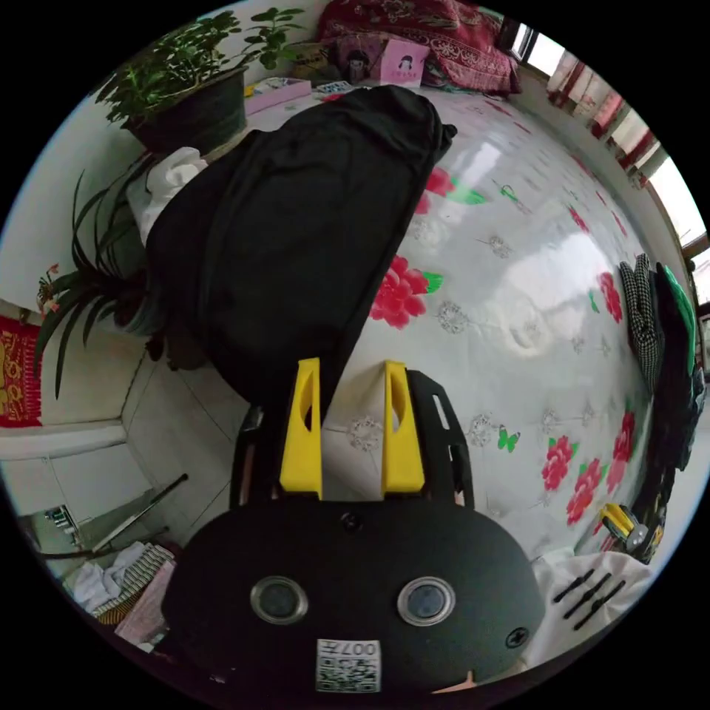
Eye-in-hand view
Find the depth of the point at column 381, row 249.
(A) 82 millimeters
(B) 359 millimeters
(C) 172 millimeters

C

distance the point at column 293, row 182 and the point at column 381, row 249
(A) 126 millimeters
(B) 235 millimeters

A

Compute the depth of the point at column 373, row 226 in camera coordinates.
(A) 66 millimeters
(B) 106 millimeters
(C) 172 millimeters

C

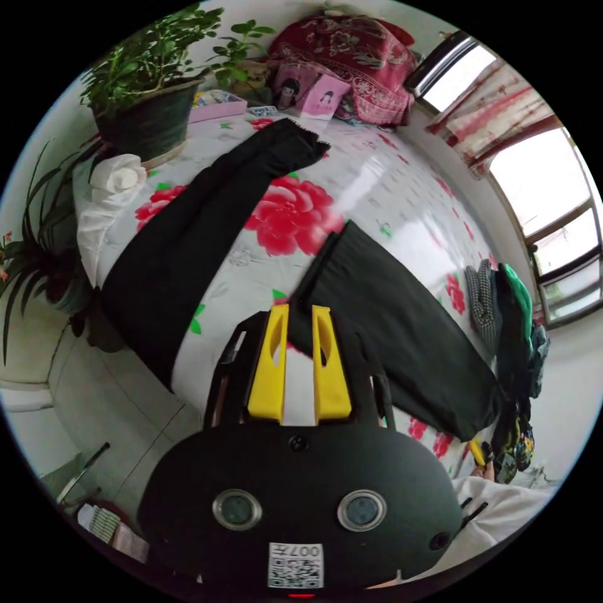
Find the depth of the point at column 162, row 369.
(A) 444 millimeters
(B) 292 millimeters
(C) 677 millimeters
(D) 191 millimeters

D

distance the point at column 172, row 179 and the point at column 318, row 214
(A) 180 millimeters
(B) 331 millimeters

B

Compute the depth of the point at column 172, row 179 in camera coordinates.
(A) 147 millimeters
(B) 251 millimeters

B

